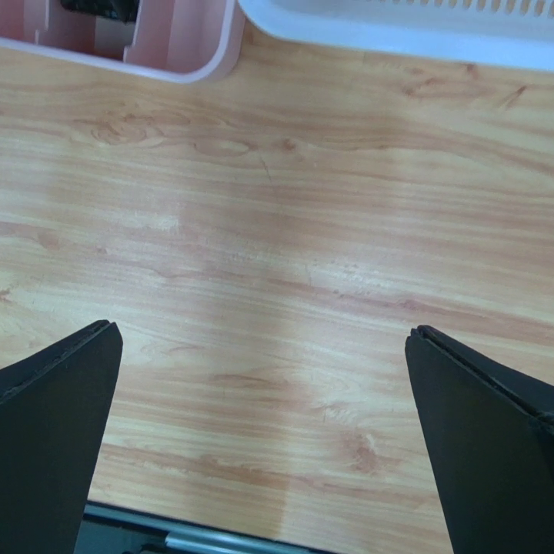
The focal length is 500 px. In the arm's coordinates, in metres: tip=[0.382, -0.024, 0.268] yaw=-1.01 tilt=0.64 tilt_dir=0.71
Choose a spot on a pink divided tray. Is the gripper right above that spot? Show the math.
Pink divided tray: pixel (178, 47)
Going straight down, the gripper lands at: (301, 218)
Error right in the image ≈ -0.092 m
Error up in the image ≈ 0.131 m
Image right, in the arm's axes = (cos(yaw), sin(yaw)) = (cos(-1.01), sin(-1.01)) = (0.532, -0.847)
Image up, in the arm's axes = (-sin(yaw), cos(yaw)) = (0.847, 0.532)
Move = error right × image right + error up × image up = -0.092 × (0.532, -0.847) + 0.131 × (0.847, 0.532) = (0.062, 0.148) m
New position = tip + move = (0.382, -0.024) + (0.062, 0.148) = (0.444, 0.124) m
Distance to move = √(0.062² + 0.148²) = 0.160 m
Lined up (within 0.02 m)? 0.160 ≥ 0.02, so no
